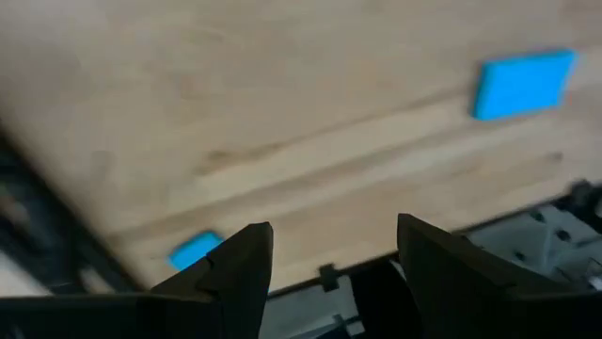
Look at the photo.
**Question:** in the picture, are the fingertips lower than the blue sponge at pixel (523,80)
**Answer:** Yes.

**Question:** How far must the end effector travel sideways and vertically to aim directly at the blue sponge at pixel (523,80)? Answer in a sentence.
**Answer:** Shift 0.225 m right and 0.038 m up.

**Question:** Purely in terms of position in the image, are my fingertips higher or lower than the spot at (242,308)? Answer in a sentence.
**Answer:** The fingertips are higher in the image.

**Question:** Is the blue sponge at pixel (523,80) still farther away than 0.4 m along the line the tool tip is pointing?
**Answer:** no

